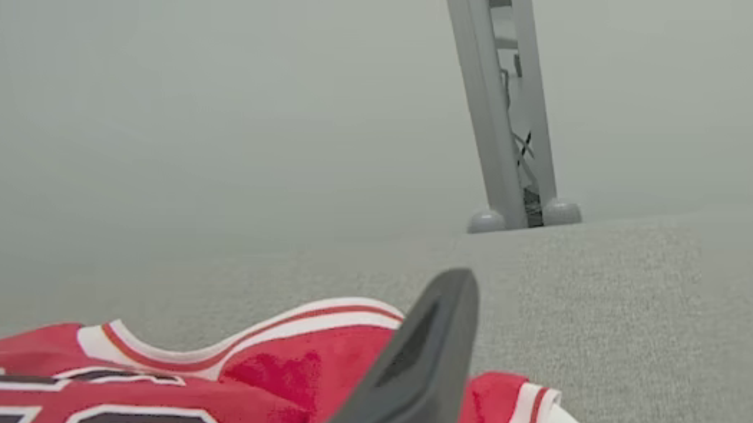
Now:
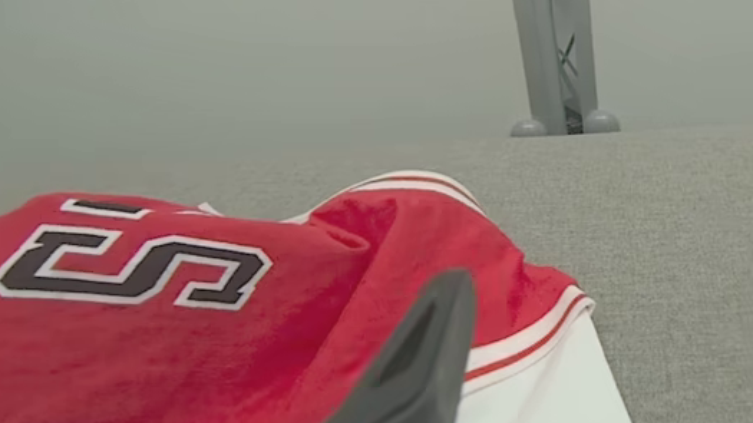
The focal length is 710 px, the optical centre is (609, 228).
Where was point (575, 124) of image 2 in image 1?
[536, 210]
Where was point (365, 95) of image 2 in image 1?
[316, 192]
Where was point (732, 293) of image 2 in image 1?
[687, 403]
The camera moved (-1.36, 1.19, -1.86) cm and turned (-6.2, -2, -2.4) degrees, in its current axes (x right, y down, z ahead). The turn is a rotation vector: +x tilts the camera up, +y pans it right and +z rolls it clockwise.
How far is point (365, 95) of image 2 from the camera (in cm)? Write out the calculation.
Match in image 1: (316, 192)
Lens distortion: small
Corrected for the turn = (316, 192) rotated by (6.2, 2, 2.4) degrees = (345, 104)
Disparity in x = 345 - 365 = -20 px
Pixels from centre = 345 - 609 = -264 px
Depth = (focal length * move right - pixels from centre * move ahead) / disparity = (710 * (-1.36) - (-264) * (-1.86)) / (-20) = (-965.6 - 491.04) / (-20) = -1456.64 / (-20) = 72.8 cm
